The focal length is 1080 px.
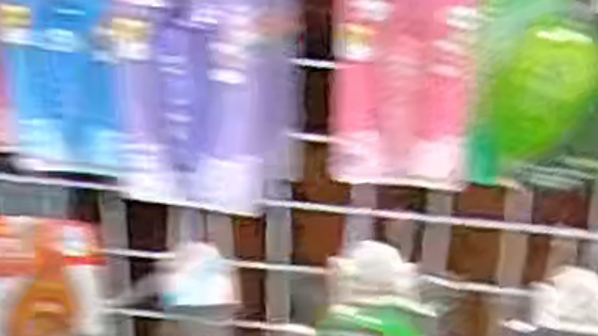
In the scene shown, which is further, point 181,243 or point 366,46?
point 181,243

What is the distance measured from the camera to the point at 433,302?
27.36 inches

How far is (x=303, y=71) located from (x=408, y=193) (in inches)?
4.05

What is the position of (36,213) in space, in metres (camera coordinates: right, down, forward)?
(-0.170, 0.030, 0.718)

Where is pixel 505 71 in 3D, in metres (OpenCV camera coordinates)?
(0.118, -0.056, 0.615)

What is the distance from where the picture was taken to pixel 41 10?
0.593 metres

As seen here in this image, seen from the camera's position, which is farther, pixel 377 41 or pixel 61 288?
pixel 61 288

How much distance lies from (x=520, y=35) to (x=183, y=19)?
0.189 m

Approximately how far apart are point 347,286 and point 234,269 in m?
0.075

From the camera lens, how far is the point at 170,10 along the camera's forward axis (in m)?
0.551

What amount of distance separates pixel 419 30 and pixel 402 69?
0.025 m

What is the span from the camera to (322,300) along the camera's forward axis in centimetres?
71.1

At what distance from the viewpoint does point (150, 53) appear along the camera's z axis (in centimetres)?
56.4

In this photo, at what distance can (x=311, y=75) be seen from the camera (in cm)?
62.6

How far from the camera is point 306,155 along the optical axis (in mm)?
657

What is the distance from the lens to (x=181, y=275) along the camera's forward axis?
27.95 inches

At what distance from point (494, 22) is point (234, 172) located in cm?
16.6

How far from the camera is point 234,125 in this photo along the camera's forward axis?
1.892 ft

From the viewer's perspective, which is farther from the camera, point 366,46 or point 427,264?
point 427,264

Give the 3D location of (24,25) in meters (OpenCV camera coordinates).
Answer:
(-0.148, -0.076, 0.599)

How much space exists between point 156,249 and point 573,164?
0.273m
